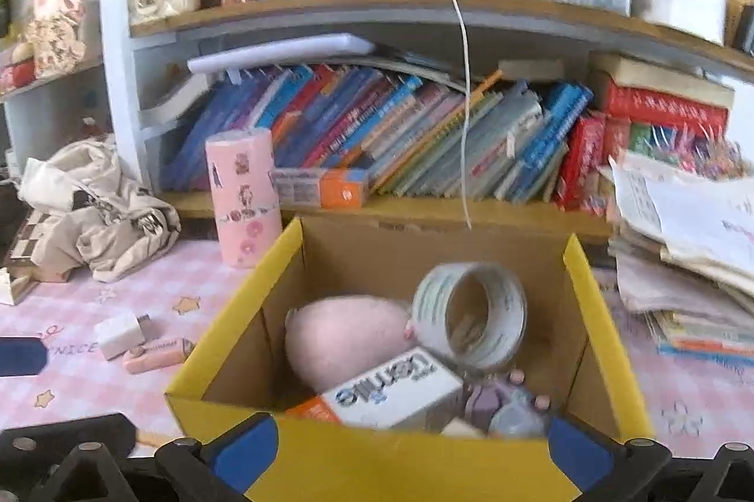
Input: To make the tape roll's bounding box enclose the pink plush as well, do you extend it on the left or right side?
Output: left
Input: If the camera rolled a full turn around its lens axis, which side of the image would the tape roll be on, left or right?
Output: right
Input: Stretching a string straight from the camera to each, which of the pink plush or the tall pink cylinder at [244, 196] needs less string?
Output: the pink plush
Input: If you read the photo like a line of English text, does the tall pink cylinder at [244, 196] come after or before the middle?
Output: before
